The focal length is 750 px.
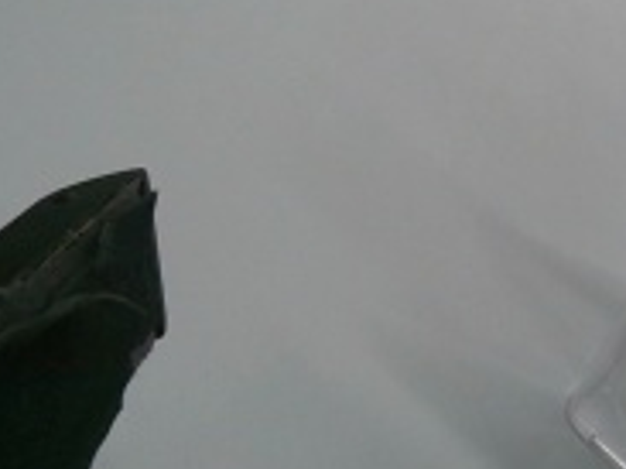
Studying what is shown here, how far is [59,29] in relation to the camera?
0.332 m

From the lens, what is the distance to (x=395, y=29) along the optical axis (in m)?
0.309

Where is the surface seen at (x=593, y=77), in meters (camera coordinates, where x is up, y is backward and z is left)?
(0.064, -0.285, -0.114)

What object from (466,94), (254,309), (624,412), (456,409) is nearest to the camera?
(624,412)

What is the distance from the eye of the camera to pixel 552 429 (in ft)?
0.741

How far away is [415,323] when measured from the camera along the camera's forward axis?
0.248 m

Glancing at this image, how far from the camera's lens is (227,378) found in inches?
9.82

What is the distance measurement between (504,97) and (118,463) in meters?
0.186

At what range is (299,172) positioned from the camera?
28.2 cm

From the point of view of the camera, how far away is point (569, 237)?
0.833 feet

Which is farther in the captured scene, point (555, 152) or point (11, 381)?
point (555, 152)

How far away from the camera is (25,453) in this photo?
0.071m

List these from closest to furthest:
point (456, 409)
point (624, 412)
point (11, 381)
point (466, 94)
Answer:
point (11, 381) → point (624, 412) → point (456, 409) → point (466, 94)

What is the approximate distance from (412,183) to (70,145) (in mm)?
133

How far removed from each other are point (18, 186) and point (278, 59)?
0.358ft

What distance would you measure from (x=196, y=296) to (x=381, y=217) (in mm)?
69

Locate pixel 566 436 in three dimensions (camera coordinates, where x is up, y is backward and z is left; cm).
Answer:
(-6.2, -22.4, -7.8)

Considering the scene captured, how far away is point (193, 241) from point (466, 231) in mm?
97

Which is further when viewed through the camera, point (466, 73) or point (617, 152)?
point (466, 73)

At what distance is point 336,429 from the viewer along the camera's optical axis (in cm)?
23.6

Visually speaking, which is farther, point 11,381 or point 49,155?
point 49,155

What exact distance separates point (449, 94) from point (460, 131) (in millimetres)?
19

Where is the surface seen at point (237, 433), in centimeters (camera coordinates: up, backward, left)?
(-6.0, -24.1, 2.2)
